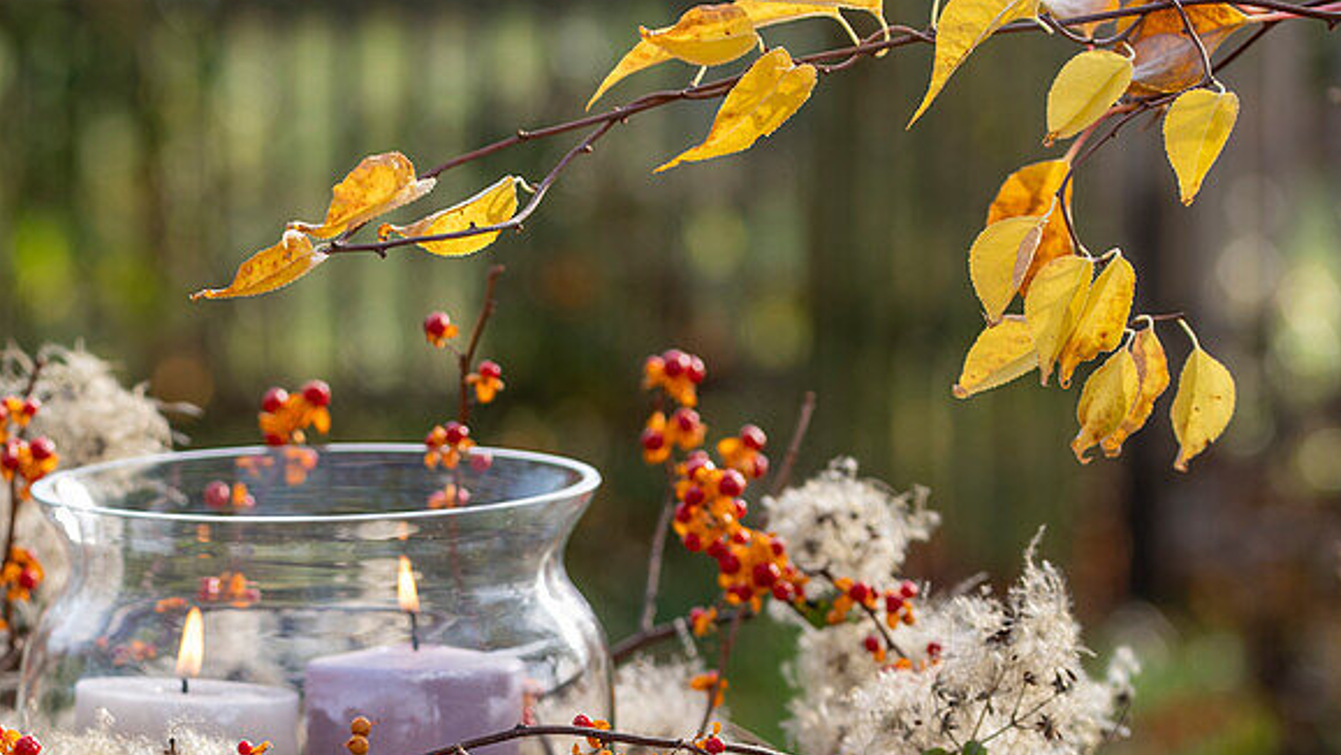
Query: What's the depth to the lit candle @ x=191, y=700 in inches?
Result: About 39.3 inches.
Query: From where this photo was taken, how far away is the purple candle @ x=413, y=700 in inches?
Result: About 39.2 inches.
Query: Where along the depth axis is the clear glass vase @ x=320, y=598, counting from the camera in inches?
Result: About 39.8 inches.
